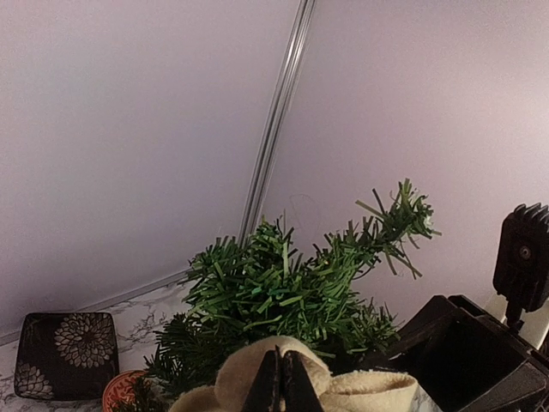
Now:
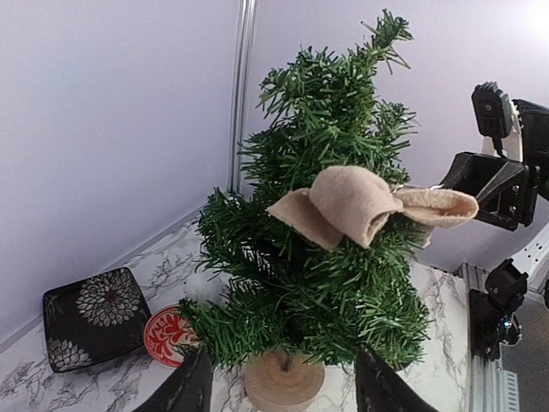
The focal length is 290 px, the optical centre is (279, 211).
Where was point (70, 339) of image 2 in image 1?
[39, 367]
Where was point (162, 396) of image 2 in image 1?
on the gripper
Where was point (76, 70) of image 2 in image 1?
[92, 114]
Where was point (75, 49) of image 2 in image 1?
[94, 92]
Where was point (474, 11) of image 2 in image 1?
[524, 115]
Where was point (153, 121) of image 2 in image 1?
[165, 176]
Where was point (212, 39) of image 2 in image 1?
[244, 98]
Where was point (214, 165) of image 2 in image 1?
[224, 225]
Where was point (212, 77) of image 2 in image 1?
[238, 138]
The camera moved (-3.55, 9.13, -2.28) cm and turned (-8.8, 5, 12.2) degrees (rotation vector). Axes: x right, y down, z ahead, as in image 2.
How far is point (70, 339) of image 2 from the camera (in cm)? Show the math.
In image 1: (39, 367)
Lens distortion: too large to triangulate
Estimated depth ≈ 36.1 cm
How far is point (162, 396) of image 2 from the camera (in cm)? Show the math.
In image 1: it moves with the camera, so can't triangulate
Estimated depth ≈ 6.2 cm
